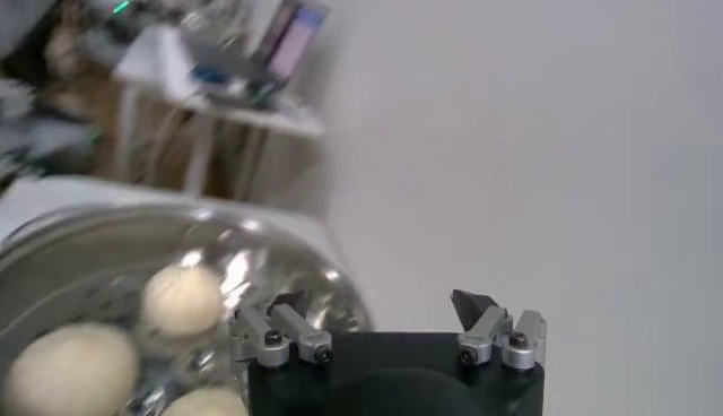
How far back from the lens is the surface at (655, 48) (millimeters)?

That's 359 mm.

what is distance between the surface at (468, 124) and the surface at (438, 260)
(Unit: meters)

Close to 0.218 m.

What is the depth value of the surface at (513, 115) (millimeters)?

Depth: 501 mm.

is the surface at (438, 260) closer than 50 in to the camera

yes

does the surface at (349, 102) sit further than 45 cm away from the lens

yes

